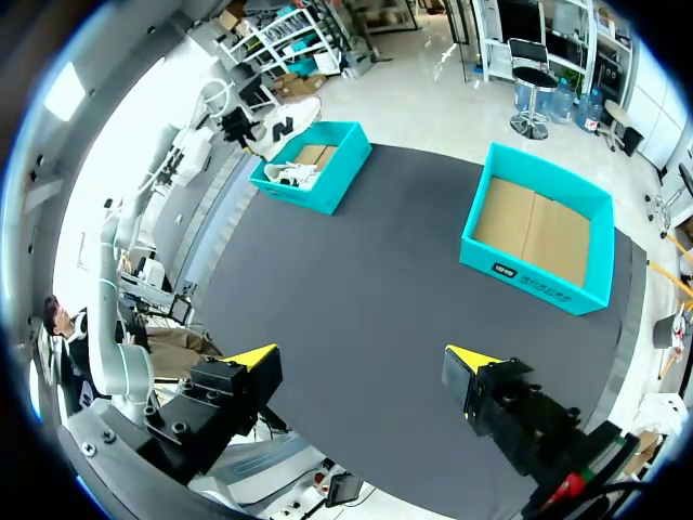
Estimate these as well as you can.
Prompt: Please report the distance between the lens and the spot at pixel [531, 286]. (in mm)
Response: ~409mm

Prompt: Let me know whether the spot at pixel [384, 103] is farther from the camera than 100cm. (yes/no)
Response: yes

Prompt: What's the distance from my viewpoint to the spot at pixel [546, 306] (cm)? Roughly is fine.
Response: ~42cm

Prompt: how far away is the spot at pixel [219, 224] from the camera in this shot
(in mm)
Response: ~1210mm

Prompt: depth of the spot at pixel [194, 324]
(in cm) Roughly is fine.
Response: ~165cm

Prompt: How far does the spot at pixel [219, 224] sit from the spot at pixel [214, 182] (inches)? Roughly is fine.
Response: ~12in

